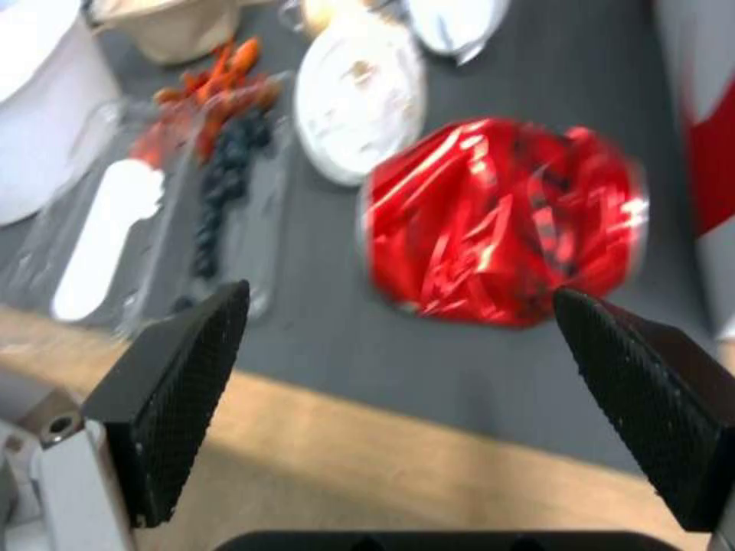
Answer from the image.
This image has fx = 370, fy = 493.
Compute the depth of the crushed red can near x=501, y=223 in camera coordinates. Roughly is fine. 20 centimetres
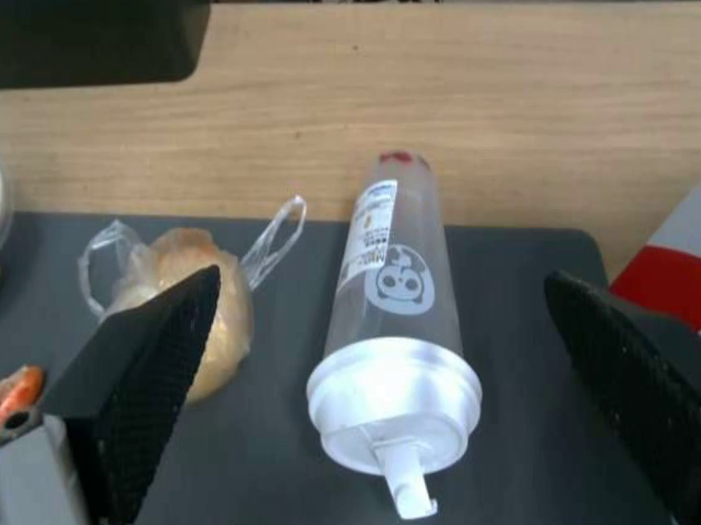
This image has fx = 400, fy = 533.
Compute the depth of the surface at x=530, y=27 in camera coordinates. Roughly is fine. 43 centimetres
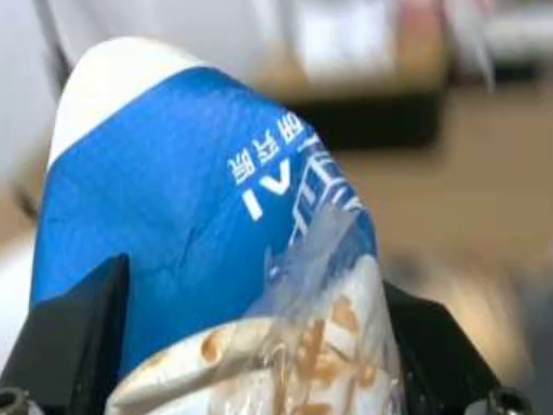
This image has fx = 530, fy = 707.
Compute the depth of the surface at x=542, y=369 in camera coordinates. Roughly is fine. 41 centimetres
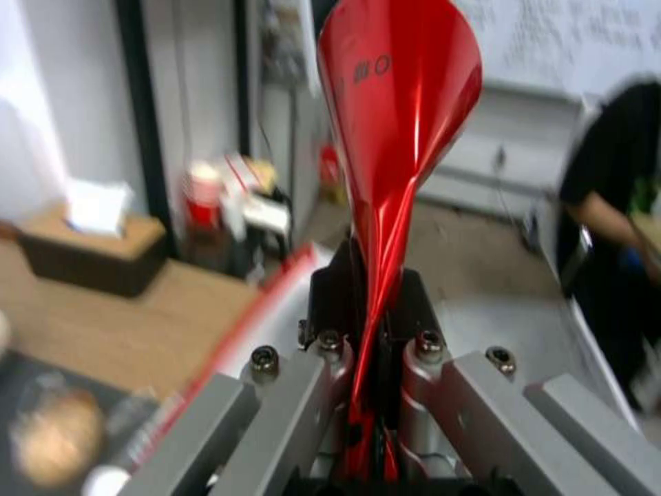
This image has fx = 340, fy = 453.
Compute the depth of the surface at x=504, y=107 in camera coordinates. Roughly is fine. 216 centimetres
